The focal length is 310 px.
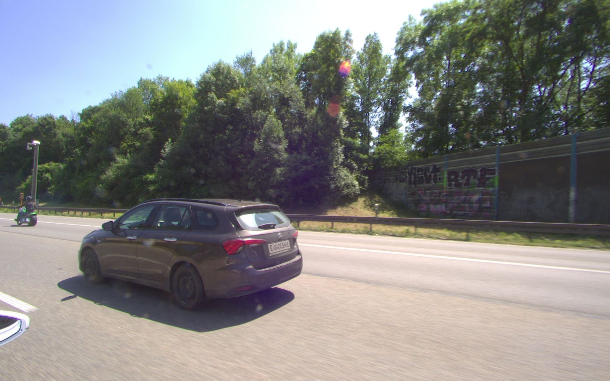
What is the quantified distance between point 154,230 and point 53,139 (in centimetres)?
7476

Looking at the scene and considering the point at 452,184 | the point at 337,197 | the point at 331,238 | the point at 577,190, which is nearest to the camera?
the point at 331,238

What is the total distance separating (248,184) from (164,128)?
20053 mm

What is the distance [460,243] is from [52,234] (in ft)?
52.6

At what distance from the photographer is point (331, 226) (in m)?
18.6

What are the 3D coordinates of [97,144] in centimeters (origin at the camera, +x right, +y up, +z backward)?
(-3039, 726, -4550)

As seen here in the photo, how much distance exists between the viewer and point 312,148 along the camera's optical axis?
2990 cm

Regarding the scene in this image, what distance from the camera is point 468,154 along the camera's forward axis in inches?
825

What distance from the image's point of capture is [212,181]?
29.8 meters

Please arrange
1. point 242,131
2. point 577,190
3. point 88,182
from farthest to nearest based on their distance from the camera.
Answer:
point 88,182 → point 242,131 → point 577,190

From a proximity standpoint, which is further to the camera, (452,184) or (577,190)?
(452,184)

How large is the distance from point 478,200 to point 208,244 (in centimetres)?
2036

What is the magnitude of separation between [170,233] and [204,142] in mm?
27532

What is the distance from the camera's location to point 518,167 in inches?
700

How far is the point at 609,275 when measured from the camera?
6.41 m

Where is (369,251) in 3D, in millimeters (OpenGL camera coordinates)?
(1888, -1569, -9127)

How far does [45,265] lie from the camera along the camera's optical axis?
7.07 metres

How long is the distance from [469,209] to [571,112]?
967 centimetres

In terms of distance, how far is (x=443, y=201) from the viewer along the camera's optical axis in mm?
22764

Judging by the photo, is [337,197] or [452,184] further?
[337,197]

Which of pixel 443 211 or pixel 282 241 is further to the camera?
pixel 443 211

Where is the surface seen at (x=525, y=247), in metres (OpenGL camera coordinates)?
(7.25, -1.63, -10.27)

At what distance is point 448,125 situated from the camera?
2662cm
